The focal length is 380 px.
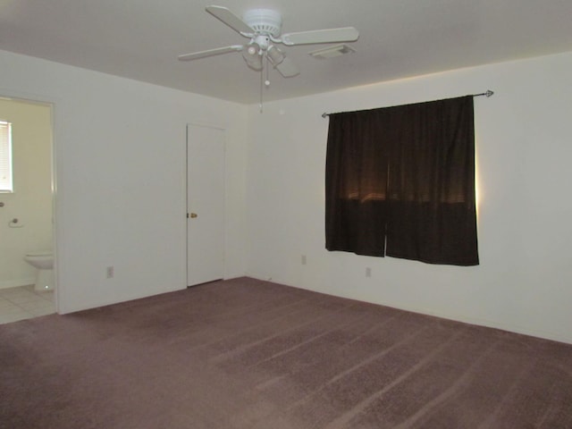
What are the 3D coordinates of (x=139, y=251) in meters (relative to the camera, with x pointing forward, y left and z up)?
(4.33, 1.67, -0.42)

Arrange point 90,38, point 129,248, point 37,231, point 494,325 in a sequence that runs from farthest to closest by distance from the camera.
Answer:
point 37,231
point 129,248
point 494,325
point 90,38

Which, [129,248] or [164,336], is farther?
[129,248]

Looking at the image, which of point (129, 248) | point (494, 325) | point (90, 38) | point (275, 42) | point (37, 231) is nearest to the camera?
point (275, 42)

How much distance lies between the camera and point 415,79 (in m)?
3.89

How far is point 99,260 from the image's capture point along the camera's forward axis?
4.00 metres

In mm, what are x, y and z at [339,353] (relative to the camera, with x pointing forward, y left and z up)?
(2996, -421, -1101)

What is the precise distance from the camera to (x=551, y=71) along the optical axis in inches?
125

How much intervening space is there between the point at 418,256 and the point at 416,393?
171 centimetres

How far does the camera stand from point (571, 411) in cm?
226

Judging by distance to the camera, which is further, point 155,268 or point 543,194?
point 155,268

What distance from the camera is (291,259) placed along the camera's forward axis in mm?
5031

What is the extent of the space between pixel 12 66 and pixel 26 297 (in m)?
2.60

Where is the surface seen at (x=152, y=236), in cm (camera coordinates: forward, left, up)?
(444, 157, -26)

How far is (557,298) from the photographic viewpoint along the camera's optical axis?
10.6ft

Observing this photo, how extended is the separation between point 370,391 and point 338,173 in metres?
2.57

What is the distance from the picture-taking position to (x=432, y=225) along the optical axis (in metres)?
3.76

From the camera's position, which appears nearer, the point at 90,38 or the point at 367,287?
the point at 90,38

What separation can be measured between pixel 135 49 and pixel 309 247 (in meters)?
2.91

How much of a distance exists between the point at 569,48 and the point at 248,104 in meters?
3.66

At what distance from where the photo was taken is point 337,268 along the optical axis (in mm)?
4586

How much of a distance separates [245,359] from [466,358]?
1.70 meters

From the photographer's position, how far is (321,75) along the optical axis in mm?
3812
